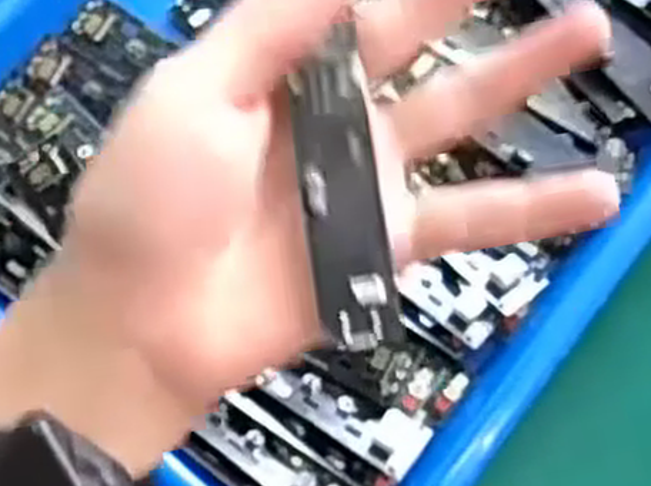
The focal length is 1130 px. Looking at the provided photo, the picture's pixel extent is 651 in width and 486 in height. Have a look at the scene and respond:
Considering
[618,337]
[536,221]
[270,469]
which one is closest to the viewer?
[536,221]

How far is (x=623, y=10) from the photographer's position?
17.12 inches

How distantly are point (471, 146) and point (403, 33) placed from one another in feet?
0.405

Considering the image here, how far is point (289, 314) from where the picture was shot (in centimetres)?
29.7

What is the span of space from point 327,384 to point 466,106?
13.0cm

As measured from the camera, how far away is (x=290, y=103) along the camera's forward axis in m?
0.299

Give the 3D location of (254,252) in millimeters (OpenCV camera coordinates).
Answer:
(-18, 2, 294)

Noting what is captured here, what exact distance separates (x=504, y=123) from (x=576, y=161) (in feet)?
0.100

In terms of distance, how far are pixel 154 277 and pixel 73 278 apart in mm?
21

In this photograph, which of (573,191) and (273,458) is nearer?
(573,191)

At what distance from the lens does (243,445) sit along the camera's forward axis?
0.393 metres

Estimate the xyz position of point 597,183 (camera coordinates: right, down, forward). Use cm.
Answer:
(6.9, -1.5, 28.6)

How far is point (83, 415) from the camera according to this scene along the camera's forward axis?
29.7 centimetres

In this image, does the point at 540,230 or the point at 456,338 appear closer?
the point at 540,230

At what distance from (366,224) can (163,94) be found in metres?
0.063

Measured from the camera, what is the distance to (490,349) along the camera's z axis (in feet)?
1.352

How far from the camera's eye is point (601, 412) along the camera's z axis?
444 mm

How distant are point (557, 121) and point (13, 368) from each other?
0.747 feet

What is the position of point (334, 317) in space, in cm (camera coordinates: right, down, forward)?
(0.2, 1.9, 29.1)

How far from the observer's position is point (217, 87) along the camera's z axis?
0.928ft

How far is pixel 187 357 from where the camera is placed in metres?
0.293

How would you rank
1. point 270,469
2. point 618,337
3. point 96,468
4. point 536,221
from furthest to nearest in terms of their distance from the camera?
point 618,337 → point 270,469 → point 536,221 → point 96,468

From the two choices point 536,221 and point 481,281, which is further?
point 481,281
